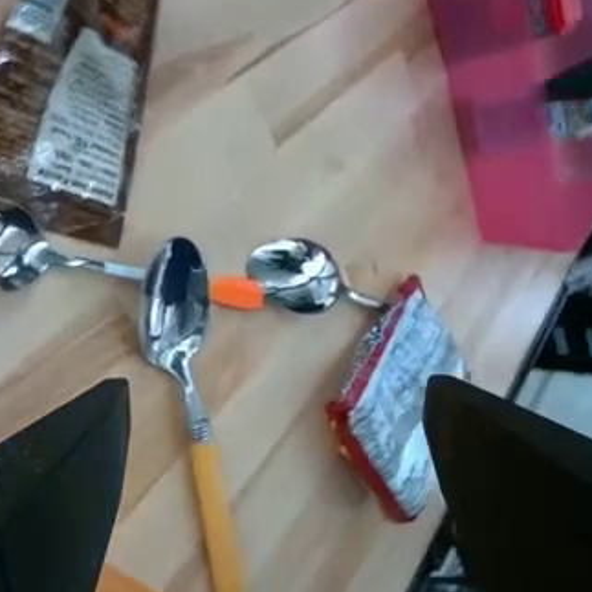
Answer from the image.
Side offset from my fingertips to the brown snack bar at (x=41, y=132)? left 3.2in
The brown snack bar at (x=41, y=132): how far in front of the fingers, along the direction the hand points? 5.5in
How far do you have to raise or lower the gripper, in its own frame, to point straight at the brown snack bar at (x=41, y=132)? up 1.5in
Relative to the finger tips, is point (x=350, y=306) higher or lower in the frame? higher
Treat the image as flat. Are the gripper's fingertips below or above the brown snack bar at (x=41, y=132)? below
